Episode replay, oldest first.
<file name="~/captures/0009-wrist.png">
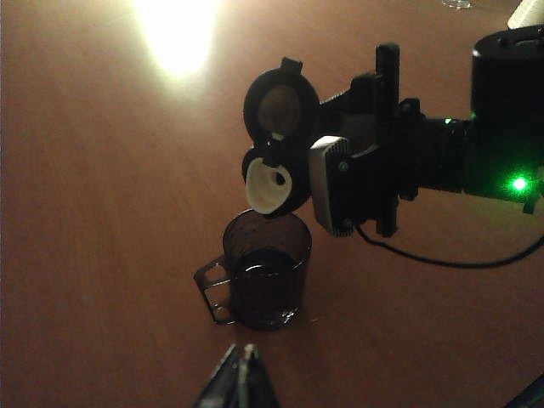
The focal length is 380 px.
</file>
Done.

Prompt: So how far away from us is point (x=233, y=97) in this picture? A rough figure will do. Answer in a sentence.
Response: Along the camera's viewing axis, point (x=233, y=97) is 25 in out.

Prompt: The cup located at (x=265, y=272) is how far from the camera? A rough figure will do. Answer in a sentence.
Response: The cup located at (x=265, y=272) appears at a camera distance of 12 in.

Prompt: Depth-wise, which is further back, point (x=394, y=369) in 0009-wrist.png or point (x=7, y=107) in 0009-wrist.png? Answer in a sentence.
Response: Between point (x=394, y=369) in 0009-wrist.png and point (x=7, y=107) in 0009-wrist.png, the object deeper in the scene is point (x=7, y=107) in 0009-wrist.png.

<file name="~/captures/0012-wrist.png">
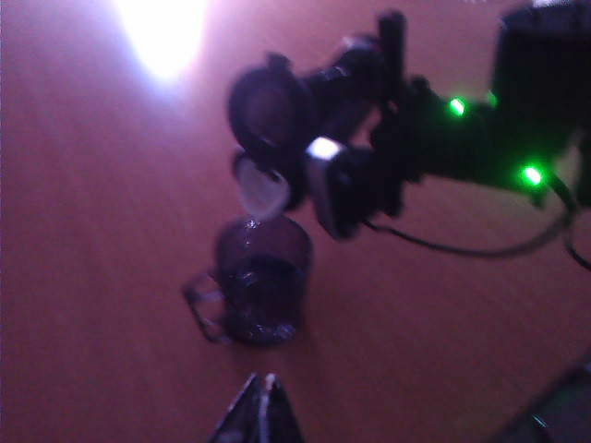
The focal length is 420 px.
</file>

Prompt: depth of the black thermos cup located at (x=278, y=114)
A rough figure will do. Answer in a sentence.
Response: The distance from the camera to the black thermos cup located at (x=278, y=114) is 10 in.

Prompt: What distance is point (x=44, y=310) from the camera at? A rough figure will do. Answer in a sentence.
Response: The distance between the lens and point (x=44, y=310) is 15 in.

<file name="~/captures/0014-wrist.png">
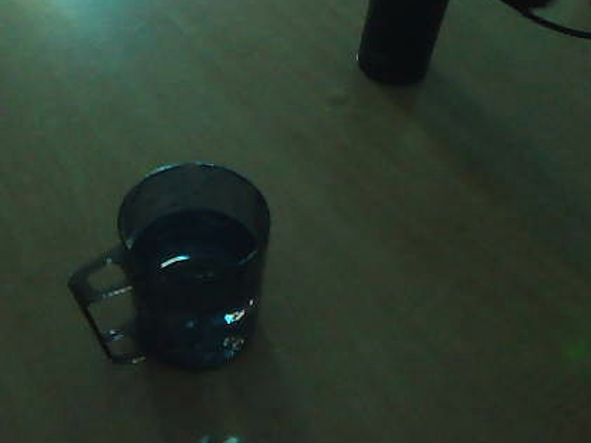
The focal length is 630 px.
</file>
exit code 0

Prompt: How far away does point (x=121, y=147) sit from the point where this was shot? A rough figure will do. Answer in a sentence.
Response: From the viewpoint of this photo, point (x=121, y=147) is 19 in away.

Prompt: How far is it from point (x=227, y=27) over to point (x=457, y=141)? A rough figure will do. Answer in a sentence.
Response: The distance of point (x=227, y=27) from point (x=457, y=141) is about 9 in.

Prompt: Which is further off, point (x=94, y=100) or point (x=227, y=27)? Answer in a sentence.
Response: Comparing point (x=94, y=100) with point (x=227, y=27), the object at greater depth is point (x=227, y=27).

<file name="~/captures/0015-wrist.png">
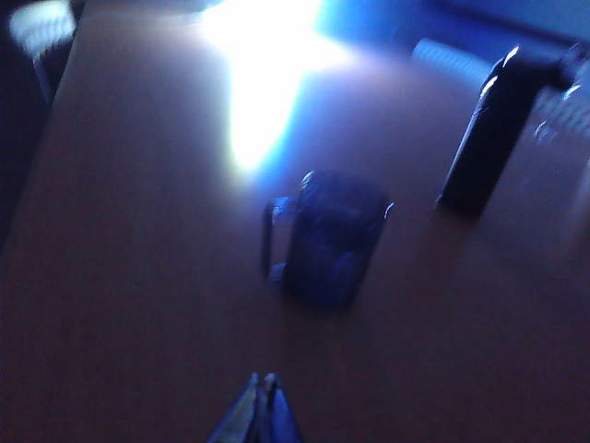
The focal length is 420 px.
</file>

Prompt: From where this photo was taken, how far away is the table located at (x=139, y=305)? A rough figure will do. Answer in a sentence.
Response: The camera's distance to the table located at (x=139, y=305) comes out to 13 in.

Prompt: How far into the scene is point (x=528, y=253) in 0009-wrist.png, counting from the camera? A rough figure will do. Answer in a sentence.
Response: In camera coordinates, point (x=528, y=253) in 0009-wrist.png has a depth of 18 in.

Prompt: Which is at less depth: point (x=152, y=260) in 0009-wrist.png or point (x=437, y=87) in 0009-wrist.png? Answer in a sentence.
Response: Of point (x=437, y=87) in 0009-wrist.png and point (x=152, y=260) in 0009-wrist.png, the one nearer the lens is point (x=152, y=260) in 0009-wrist.png.

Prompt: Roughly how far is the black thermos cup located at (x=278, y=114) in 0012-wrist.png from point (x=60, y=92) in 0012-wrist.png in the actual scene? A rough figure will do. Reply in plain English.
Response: Straight-line distance, the black thermos cup located at (x=278, y=114) in 0012-wrist.png to point (x=60, y=92) in 0012-wrist.png: 19 in.

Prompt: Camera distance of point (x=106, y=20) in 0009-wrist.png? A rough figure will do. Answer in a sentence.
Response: Point (x=106, y=20) in 0009-wrist.png has a depth from the camera of 32 in.

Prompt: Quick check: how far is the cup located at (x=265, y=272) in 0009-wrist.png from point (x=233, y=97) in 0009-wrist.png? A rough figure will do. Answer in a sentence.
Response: distance from the cup located at (x=265, y=272) in 0009-wrist.png to point (x=233, y=97) in 0009-wrist.png is roughly 16 in

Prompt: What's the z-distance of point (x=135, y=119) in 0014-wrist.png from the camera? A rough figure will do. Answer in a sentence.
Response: Along the camera's viewing axis, point (x=135, y=119) in 0014-wrist.png is 19 in out.

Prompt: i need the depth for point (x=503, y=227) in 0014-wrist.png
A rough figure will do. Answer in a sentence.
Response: Point (x=503, y=227) in 0014-wrist.png lies at roughly 18 in from the camera.

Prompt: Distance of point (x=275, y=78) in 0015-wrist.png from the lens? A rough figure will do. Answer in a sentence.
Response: Point (x=275, y=78) in 0015-wrist.png sits 38 in from the camera.

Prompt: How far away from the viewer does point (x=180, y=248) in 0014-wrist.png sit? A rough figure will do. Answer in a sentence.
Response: Point (x=180, y=248) in 0014-wrist.png sits 14 in from the camera.

